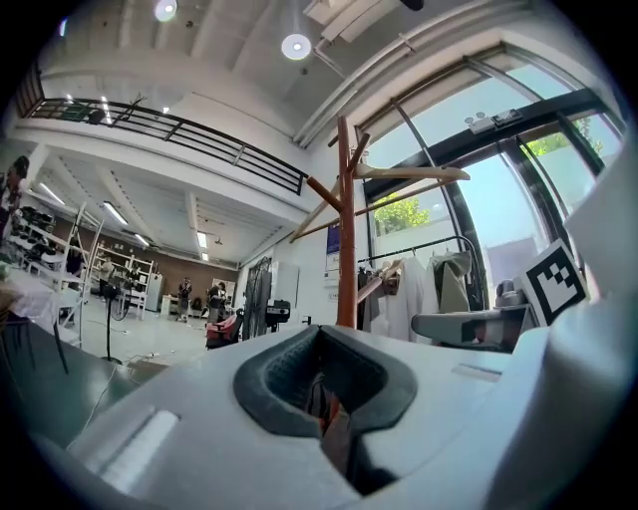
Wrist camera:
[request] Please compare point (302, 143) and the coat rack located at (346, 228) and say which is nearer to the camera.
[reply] coat rack located at (346, 228)
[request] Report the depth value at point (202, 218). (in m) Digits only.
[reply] 2.80
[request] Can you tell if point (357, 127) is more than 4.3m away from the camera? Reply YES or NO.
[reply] NO
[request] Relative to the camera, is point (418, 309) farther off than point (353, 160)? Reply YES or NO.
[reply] YES
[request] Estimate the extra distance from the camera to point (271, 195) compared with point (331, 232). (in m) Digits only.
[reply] 0.34
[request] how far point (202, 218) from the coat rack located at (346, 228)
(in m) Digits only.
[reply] 3.68
